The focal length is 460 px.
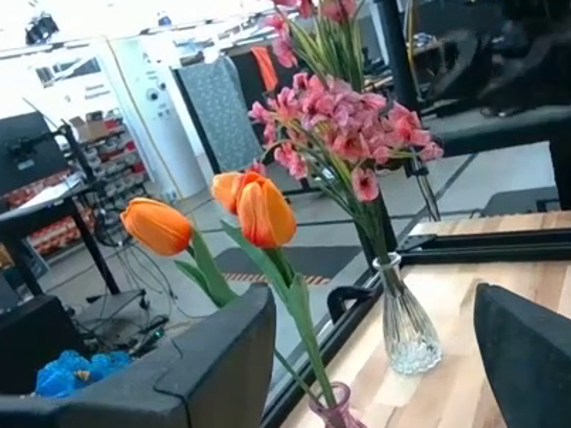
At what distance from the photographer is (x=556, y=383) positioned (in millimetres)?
68

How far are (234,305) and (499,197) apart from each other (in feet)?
10.36

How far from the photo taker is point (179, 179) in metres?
5.77

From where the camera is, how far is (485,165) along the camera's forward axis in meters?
3.57

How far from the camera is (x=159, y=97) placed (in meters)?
5.66

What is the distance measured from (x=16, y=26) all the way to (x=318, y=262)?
4.23 metres

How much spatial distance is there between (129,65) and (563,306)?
5.70 m

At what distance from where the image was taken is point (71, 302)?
3.78m

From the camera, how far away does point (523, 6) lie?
386 mm

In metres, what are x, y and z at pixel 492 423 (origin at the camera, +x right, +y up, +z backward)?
(0.206, -0.209, -0.432)

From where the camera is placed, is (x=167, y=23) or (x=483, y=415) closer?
(x=483, y=415)

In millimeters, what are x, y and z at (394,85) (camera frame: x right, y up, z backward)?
(278, 325, -1147)

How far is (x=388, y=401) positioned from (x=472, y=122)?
0.75 m

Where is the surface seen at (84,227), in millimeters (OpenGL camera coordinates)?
(-1417, -98, -3424)

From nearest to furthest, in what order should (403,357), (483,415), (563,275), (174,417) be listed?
(174,417) < (483,415) < (403,357) < (563,275)

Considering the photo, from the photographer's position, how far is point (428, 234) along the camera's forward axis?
0.86 m

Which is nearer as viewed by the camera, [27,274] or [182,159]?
[27,274]

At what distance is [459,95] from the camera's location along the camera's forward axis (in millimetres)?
411

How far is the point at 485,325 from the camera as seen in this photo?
3.72 inches

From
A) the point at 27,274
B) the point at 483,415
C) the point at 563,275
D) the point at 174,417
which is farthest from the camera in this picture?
the point at 27,274

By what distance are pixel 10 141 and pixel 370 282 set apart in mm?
2792

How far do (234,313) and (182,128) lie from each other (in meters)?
5.92

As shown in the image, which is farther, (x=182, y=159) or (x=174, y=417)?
(x=182, y=159)
